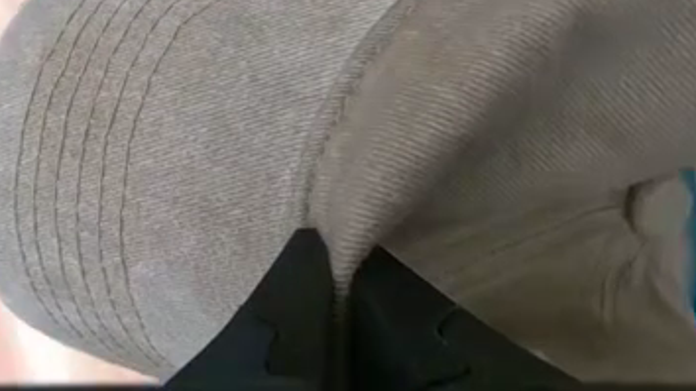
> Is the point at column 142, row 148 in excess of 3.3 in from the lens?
yes
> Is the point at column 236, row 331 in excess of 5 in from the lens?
no
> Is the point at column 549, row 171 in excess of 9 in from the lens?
no
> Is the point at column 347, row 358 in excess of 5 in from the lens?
no
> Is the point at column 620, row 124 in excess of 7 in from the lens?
no
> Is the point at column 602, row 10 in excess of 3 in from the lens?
yes
